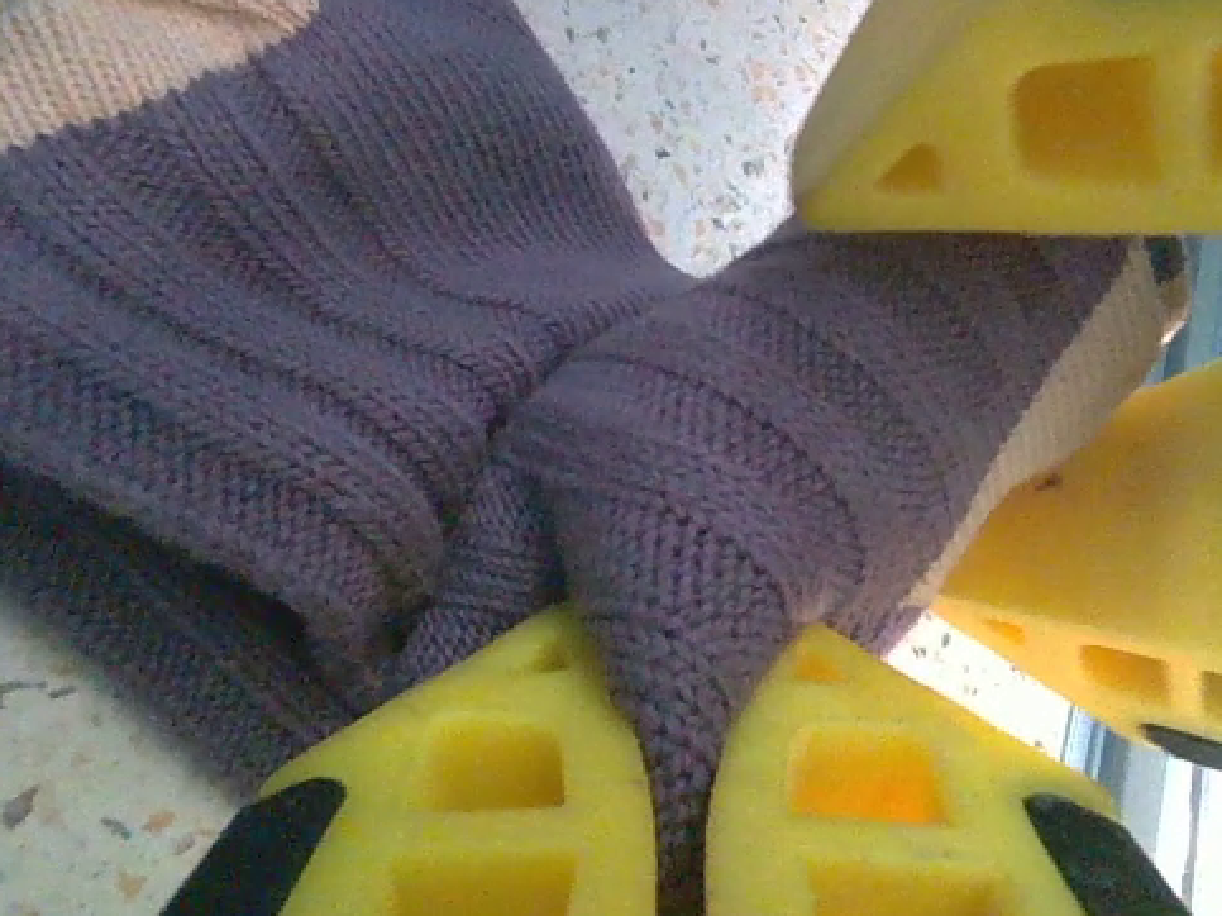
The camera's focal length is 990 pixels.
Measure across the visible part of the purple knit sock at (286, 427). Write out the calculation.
Physical size ≈ 8.7 cm
Endpoints: (140, 693), (517, 11)
Size in the image = √((517 − 140)² + (693 − 11)²) = 779 px
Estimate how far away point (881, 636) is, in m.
0.10
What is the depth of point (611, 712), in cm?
7.1
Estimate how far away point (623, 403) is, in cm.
8.5
